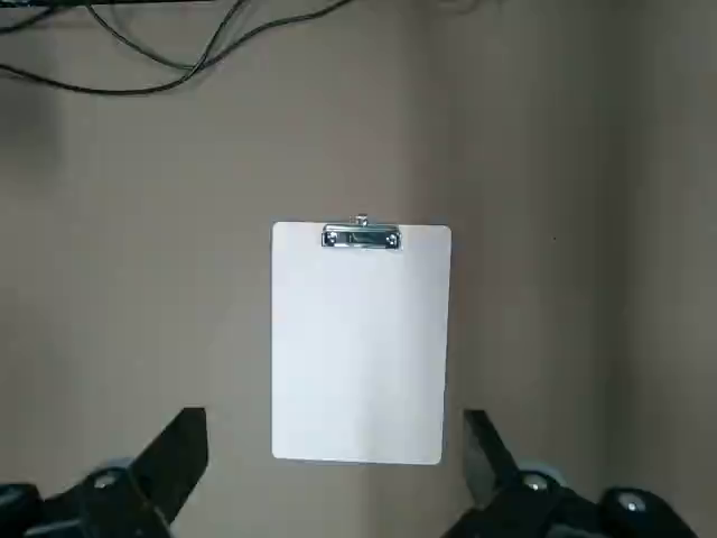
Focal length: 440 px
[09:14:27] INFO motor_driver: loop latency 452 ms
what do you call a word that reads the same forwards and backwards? it's called a palindrome.
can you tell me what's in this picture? a white clipboard with a silver clip lies on a plain greyish-beige surface, with black cables at the top left and dark gripper parts in both bottom corners.
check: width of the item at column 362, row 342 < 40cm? Yes
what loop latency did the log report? 452 ms
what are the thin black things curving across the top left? they look like black cables.
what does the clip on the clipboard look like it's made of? it looks like shiny silver metal.
